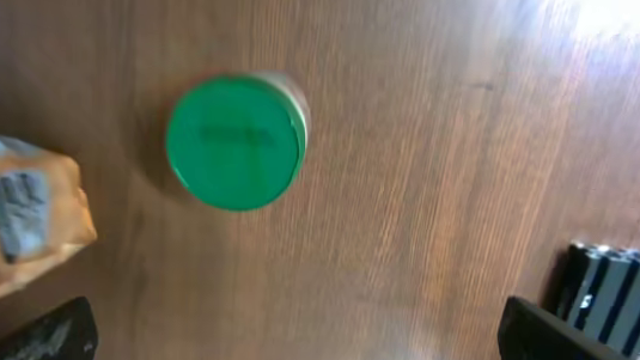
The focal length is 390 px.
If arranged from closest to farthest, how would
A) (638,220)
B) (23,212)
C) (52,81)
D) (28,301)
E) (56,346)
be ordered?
(56,346), (23,212), (52,81), (638,220), (28,301)

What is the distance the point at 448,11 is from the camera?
0.24m

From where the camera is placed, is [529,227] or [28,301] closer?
[529,227]

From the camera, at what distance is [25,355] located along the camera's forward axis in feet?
0.22

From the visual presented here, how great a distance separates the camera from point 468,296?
30.7 cm

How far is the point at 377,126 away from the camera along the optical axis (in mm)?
264

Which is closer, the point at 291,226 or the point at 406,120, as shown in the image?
the point at 406,120

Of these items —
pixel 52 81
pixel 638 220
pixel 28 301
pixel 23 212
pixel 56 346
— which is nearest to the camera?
pixel 56 346

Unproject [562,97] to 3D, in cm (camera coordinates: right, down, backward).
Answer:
(15.7, -5.3, -25.5)

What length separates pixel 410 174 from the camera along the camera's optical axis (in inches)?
10.82

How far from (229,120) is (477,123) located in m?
0.17

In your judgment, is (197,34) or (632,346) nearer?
(197,34)

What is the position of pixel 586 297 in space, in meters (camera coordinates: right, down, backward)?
(0.190, 0.083, -0.284)

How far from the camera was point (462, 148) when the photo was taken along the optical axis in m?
0.27

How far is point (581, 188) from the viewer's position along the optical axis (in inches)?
10.85

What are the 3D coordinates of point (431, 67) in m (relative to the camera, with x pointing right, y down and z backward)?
(0.071, -0.072, -0.251)

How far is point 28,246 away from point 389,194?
0.24 metres

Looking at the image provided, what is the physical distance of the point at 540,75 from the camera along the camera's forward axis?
251mm

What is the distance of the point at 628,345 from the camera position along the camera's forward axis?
298 mm

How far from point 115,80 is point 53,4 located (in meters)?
0.06

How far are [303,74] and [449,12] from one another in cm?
9.8

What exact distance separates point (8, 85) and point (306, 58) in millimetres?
212

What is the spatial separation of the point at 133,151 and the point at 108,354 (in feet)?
0.64
